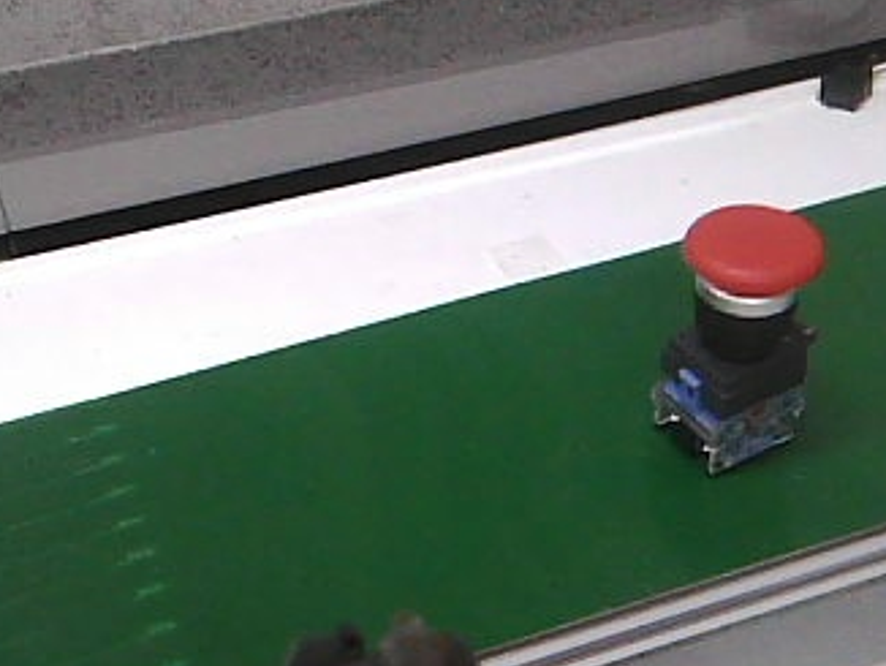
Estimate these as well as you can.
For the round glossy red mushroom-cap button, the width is 0.036 m.
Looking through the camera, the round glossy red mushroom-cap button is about 0.363 m away.
